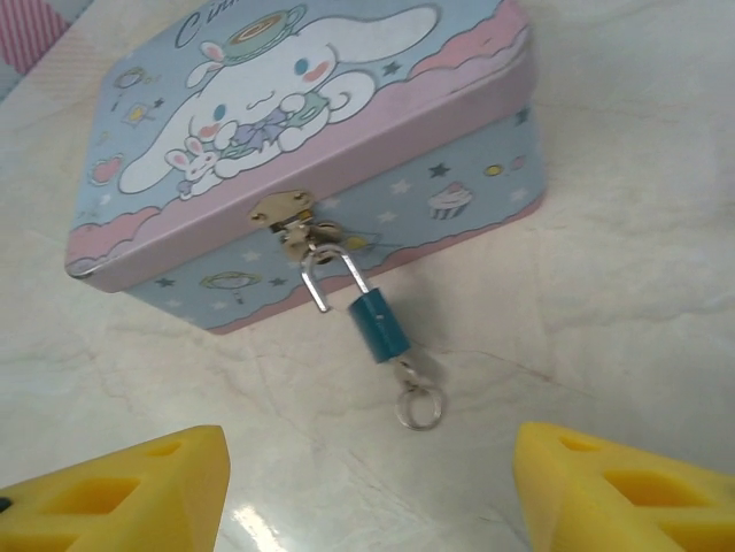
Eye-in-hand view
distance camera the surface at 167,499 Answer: 68 mm
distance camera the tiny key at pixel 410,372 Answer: 171 mm
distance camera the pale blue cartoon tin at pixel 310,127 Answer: 138 mm
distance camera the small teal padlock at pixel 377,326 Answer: 162 mm
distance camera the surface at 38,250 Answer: 329 mm
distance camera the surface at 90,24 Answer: 491 mm
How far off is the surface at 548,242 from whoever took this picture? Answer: 170 mm
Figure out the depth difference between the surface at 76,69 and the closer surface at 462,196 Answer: 291 mm
